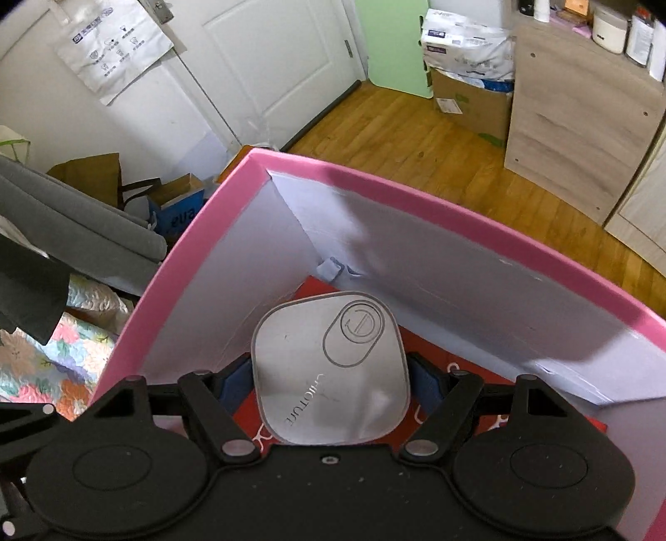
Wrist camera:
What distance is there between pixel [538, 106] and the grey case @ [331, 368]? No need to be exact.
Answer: 101 cm
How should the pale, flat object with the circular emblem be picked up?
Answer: Grip it gently by opposite edges.
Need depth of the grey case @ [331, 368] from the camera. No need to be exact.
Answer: 12 cm
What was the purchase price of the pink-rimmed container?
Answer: The photo cannot show its price.
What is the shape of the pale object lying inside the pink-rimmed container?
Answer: A square with rounded corners
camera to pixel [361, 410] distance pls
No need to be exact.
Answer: 11 cm
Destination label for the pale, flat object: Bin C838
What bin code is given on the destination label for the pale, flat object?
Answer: C838
